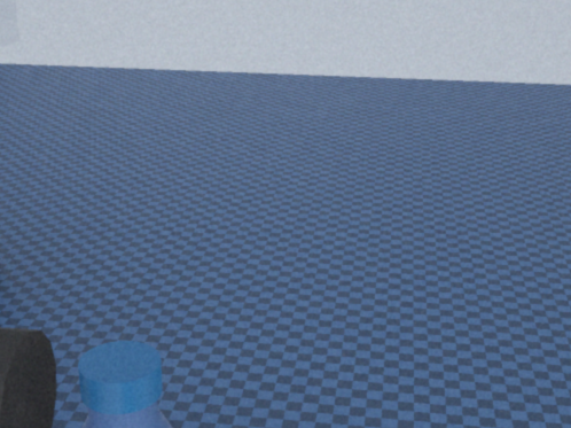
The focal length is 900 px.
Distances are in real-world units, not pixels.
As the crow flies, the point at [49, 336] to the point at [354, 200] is 1.20 meters.
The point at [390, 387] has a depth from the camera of 1.91 meters.
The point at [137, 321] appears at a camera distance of 2.16 meters.
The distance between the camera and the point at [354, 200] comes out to 2.94 meters.
